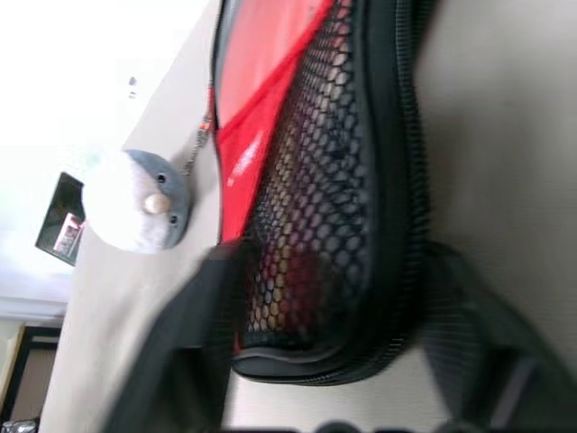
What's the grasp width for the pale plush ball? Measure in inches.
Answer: 3.3 inches
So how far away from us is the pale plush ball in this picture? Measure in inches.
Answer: 9.5 inches
